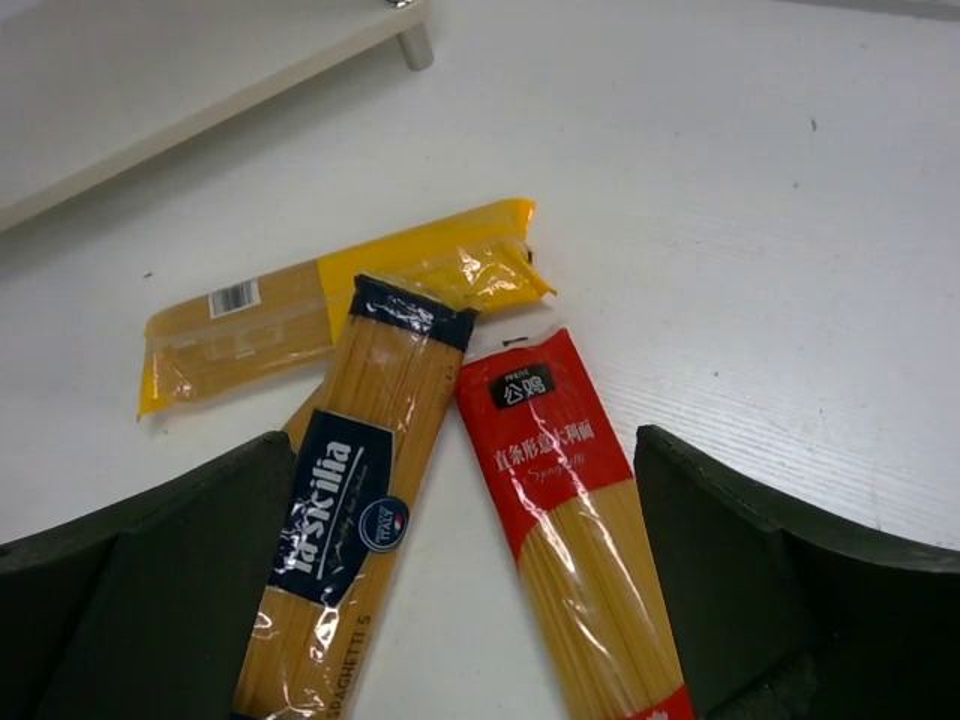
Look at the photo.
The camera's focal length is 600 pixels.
distance from fingertips to the shelf leg at (414,41) (inches)? Just the number. 17.5
fingertips—the yellow packet at (264,326) distance (inches)? Just the number. 11.7
